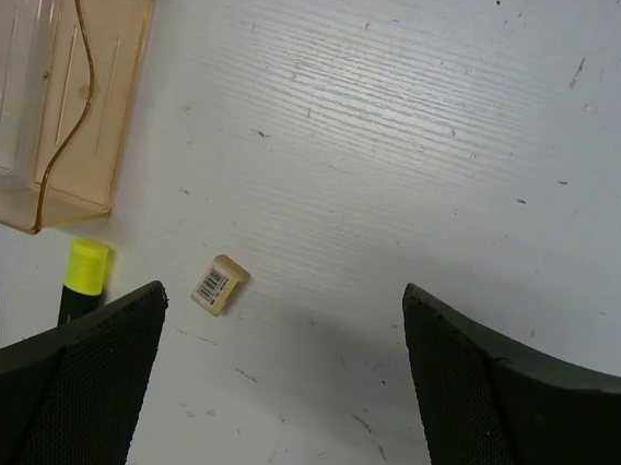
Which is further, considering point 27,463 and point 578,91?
point 578,91

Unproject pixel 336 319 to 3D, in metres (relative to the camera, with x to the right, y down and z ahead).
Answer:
(0.016, 0.053, 0.260)

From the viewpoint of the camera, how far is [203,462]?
0.291 m

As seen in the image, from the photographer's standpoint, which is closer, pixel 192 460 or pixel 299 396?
pixel 299 396

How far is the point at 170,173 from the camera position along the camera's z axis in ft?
0.897

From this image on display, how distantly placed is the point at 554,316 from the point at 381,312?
0.094 m

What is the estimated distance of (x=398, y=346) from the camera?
0.832ft

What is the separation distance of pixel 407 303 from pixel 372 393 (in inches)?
5.42

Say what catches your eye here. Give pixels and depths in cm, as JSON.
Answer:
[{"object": "beige eraser", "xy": [220, 284], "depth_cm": 25.9}]

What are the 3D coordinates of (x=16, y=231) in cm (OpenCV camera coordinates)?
(-21.4, 0.0, 30.4)

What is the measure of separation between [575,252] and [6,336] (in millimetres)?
390

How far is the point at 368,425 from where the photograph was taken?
0.263 meters

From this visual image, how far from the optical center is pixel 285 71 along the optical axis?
251 millimetres

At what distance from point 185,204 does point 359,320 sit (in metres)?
0.131

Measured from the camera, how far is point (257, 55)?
25.4 centimetres

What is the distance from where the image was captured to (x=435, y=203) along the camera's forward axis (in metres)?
0.241

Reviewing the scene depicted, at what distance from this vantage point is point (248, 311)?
0.272 metres

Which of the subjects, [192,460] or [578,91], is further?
[192,460]
